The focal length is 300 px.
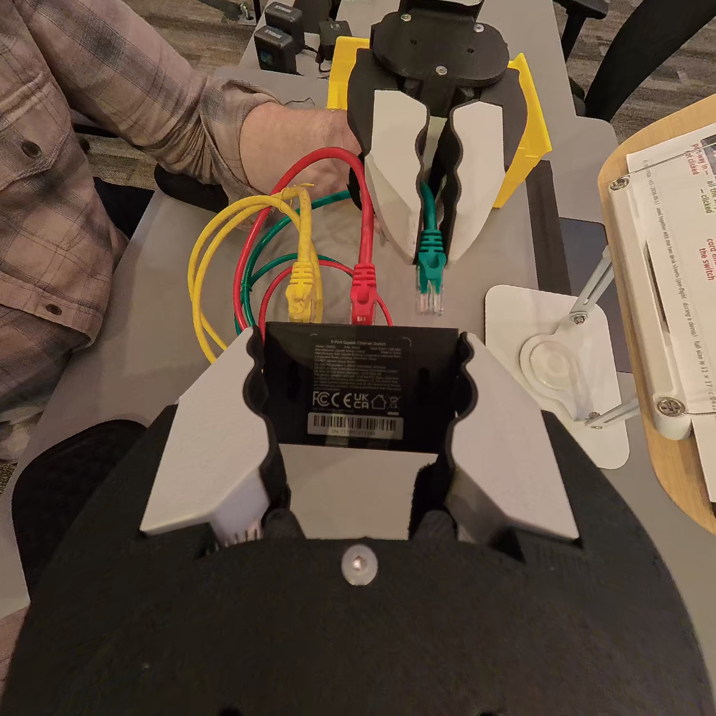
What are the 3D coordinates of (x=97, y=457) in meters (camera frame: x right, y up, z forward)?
(-0.257, -0.098, 0.297)

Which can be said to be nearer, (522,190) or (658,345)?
(658,345)

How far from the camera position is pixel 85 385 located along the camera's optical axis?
33.9 cm

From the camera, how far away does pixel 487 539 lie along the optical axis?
0.212 ft

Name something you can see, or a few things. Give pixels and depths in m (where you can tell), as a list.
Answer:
- green plug (428, 282): 0.131 m
- instruction sheet (678, 271): 0.214 m
- black switch (360, 387): 0.125 m
- yellow bin (531, 128)

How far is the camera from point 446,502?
0.075 metres

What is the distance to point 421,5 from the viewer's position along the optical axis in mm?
162

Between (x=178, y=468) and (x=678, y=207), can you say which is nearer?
(x=178, y=468)

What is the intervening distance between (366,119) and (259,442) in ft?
0.511

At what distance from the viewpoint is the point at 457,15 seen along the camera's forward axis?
0.165 meters

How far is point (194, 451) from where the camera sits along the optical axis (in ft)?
0.240

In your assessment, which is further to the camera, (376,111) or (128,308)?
(128,308)

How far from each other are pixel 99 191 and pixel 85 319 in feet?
0.972

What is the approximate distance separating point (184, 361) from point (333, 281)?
8.30 inches

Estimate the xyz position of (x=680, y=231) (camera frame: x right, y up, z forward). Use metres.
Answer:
(0.239, 0.094, 0.223)

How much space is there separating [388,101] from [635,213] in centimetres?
21.9

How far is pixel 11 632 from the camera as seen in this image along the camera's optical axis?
0.842ft

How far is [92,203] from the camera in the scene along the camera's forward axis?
343 millimetres
